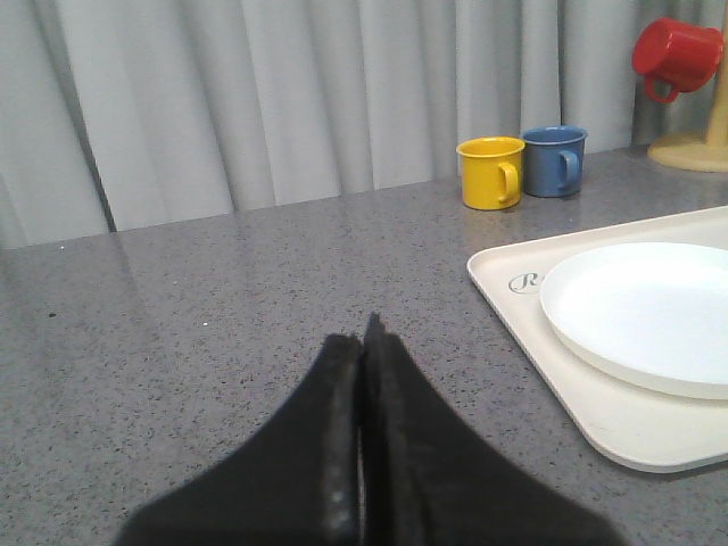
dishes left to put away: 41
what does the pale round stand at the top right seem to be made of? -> light wood
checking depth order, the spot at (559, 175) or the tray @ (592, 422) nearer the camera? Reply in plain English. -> Of the spot at (559, 175) and the tray @ (592, 422), the lower depth value goes to the tray @ (592, 422).
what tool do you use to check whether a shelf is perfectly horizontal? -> a spirit level
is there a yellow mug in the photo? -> yes, there's a yellow mug toward the back.
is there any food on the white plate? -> no, the plate is empty.
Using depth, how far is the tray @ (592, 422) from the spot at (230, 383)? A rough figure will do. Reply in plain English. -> The vector from the tray @ (592, 422) to the spot at (230, 383) has a length of 0.24 m.
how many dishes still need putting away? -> there are 41 dishes left to put away.
